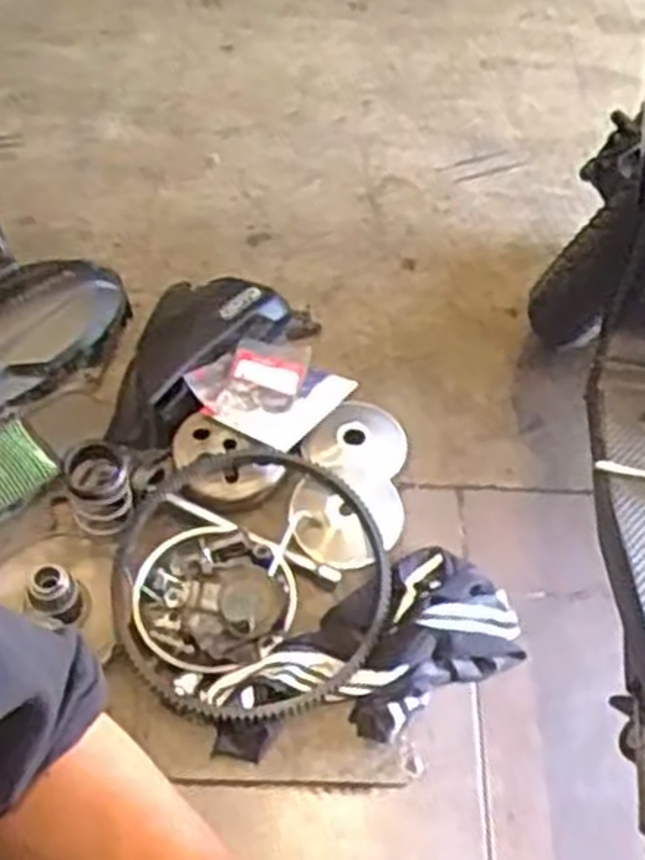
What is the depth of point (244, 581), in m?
0.983
